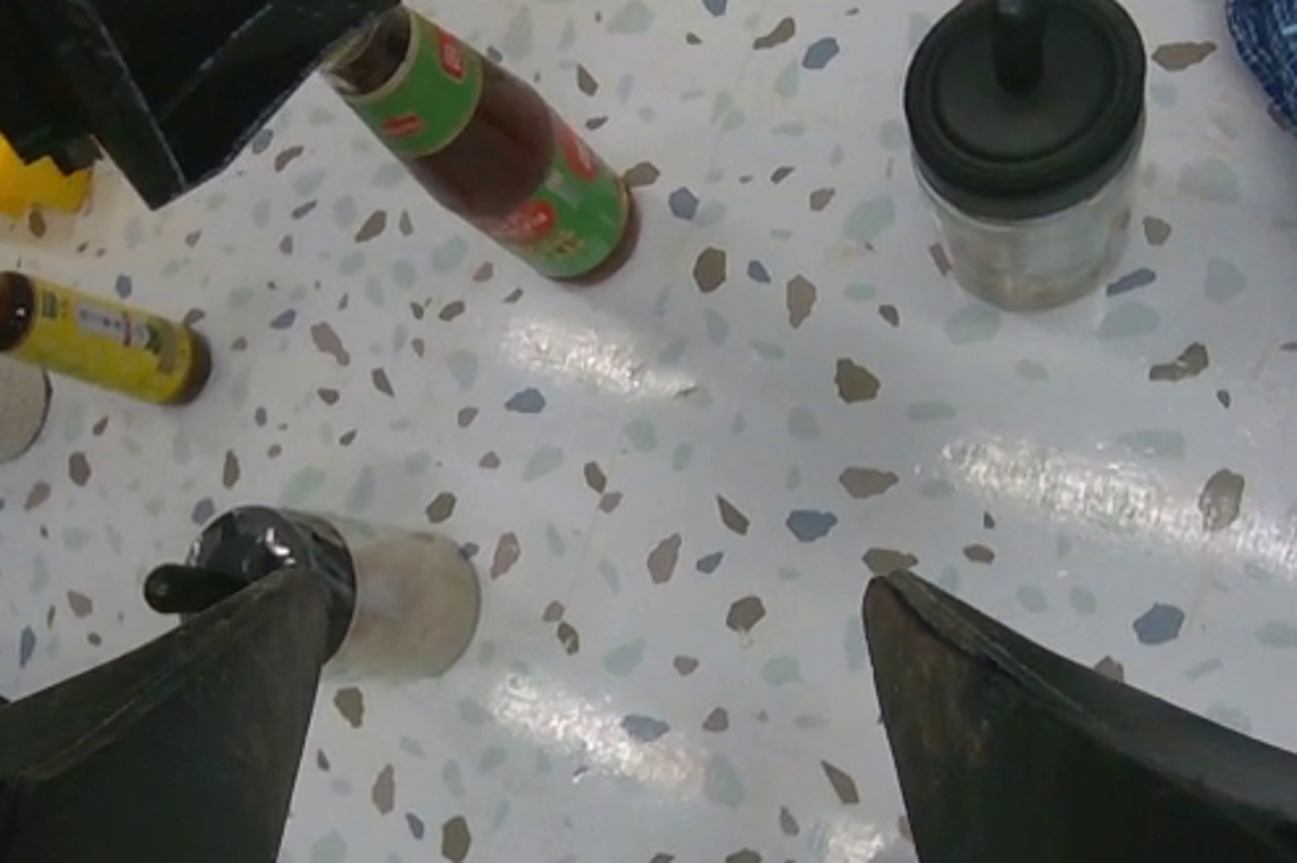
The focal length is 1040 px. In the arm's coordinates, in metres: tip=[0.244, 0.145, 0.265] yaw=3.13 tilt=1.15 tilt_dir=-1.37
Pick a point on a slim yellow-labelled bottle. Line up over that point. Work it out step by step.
Slim yellow-labelled bottle: pixel (114, 345)
Going straight down, the gripper lands at: (897, 653)
Offset right in the image: about -0.333 m
Offset up in the image: about 0.145 m
Image right, in the arm's axes = (cos(yaw), sin(yaw)) = (cos(3.13), sin(3.13)) = (-1.000, 0.012)
Image up, in the arm's axes = (-sin(yaw), cos(yaw)) = (-0.012, -1.000)
Move = offset right * image right + offset up * image up = -0.333 * (-1.000, 0.012) + 0.145 * (-0.012, -1.000) = (0.331, -0.149) m
Target = tip + move = (0.244, 0.145) + (0.331, -0.149) = (0.575, -0.004) m
Distance to move = sqrt(0.331^2 + (-0.149)^2) = 0.363 m
Lined up already (within 0.02 m)? 0.363 >= 0.02, so no
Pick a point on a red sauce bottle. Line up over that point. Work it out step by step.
Red sauce bottle: pixel (464, 122)
Going straight down, the gripper lands at: (897, 653)
Offset right in the image: about -0.102 m
Offset up in the image: about 0.165 m
Image right, in the arm's axes = (cos(yaw), sin(yaw)) = (cos(3.13), sin(3.13)) = (-1.000, 0.012)
Image up, in the arm's axes = (-sin(yaw), cos(yaw)) = (-0.012, -1.000)
Move = offset right * image right + offset up * image up = -0.102 * (-1.000, 0.012) + 0.165 * (-0.012, -1.000) = (0.100, -0.166) m
Target = tip + move = (0.244, 0.145) + (0.100, -0.166) = (0.344, -0.021) m
Distance to move = sqrt(0.100^2 + (-0.166)^2) = 0.194 m
Lined up already (within 0.02 m)? 0.194 >= 0.02, so no
